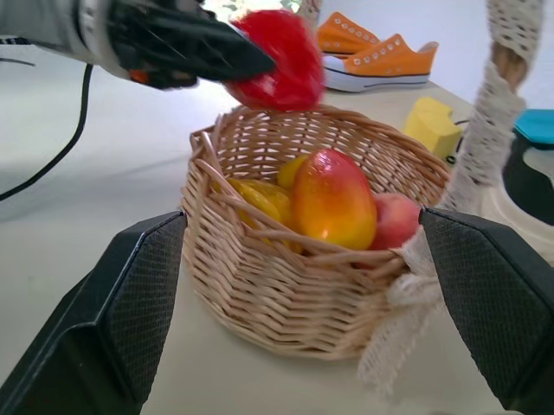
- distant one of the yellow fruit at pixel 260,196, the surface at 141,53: The yellow fruit at pixel 260,196
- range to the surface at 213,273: 220 mm
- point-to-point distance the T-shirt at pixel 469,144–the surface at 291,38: Not in the image
